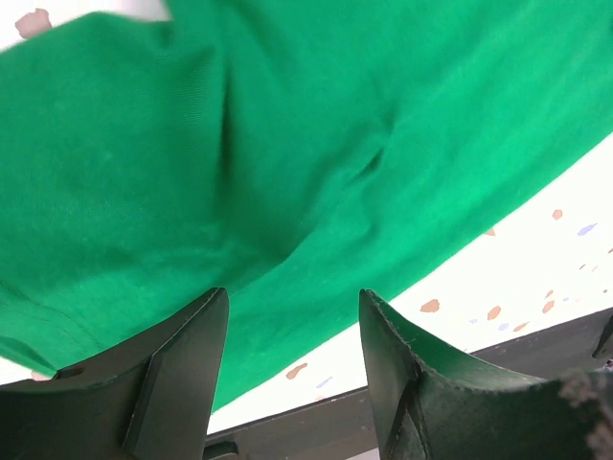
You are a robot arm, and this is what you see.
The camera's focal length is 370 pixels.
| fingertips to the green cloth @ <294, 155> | 6.1 cm |
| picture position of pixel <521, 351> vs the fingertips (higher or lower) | lower |
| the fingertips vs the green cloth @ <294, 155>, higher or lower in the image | lower |
